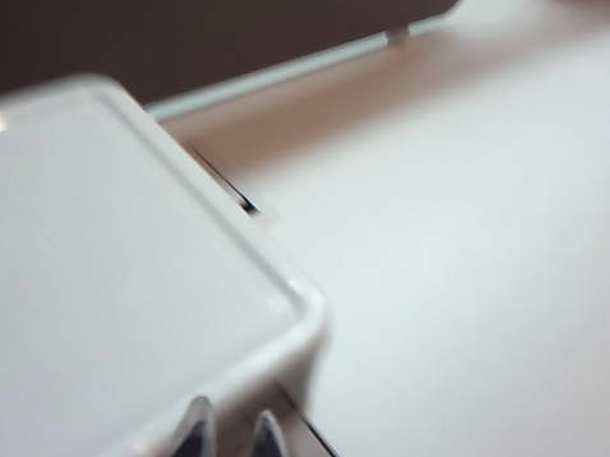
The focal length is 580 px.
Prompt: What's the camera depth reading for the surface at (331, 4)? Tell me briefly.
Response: 54.7 centimeters or so.

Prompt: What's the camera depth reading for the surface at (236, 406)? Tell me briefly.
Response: 17.1 centimeters or so.

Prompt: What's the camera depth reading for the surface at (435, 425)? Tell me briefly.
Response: 34.3 centimeters or so.

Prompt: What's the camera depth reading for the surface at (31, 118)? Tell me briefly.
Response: 23.8 centimeters or so.

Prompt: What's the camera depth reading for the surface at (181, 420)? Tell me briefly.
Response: 15.9 centimeters or so.

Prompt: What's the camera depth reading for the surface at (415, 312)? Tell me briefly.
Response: 40.0 centimeters or so.

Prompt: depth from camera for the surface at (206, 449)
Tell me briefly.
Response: Depth: 9.1 centimeters.

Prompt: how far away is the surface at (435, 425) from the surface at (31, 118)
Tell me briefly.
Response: Estimated: 26.8 centimeters.

